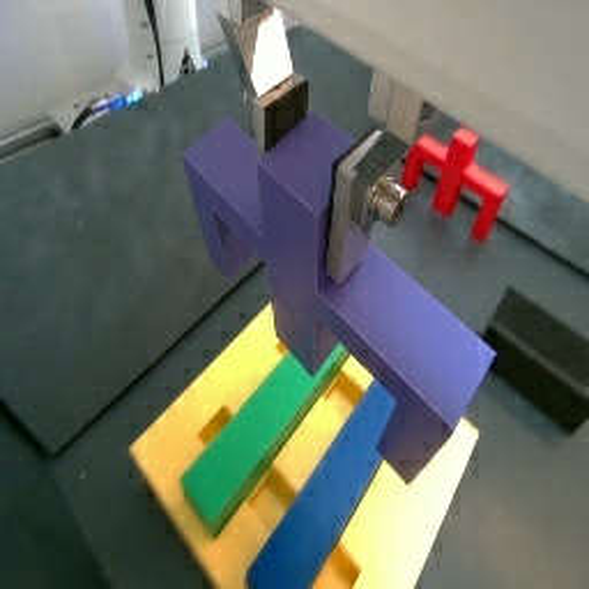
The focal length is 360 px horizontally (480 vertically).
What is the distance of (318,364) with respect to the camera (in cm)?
19.8

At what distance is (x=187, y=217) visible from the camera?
445mm

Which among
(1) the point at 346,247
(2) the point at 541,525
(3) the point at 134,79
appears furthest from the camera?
(3) the point at 134,79

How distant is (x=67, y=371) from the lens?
36.4 cm

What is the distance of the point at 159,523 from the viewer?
336 millimetres

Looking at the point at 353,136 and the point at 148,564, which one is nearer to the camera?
the point at 148,564

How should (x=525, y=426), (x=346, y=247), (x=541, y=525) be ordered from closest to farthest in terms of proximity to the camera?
1. (x=346, y=247)
2. (x=541, y=525)
3. (x=525, y=426)

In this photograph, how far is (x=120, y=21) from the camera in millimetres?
821

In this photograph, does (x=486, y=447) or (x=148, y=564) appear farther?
(x=486, y=447)

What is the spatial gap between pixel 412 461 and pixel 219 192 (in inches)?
5.15

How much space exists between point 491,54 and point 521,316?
497 millimetres

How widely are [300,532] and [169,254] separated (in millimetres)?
281

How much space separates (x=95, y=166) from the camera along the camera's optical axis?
1.269 feet

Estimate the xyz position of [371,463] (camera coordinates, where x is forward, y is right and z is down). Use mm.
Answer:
(292, 68, 102)

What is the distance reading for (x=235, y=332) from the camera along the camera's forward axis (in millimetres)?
455

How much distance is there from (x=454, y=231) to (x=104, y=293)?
0.513 meters

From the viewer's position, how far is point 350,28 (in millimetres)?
73

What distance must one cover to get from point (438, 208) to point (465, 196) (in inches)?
2.75

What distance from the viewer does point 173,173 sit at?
43.6cm

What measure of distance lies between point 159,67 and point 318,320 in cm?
51.5

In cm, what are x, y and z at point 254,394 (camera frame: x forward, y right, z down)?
(32.0, -2.9, 6.5)

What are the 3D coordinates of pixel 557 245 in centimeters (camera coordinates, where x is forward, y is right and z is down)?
(55.9, 42.4, -6.1)

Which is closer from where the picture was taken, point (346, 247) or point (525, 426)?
point (346, 247)
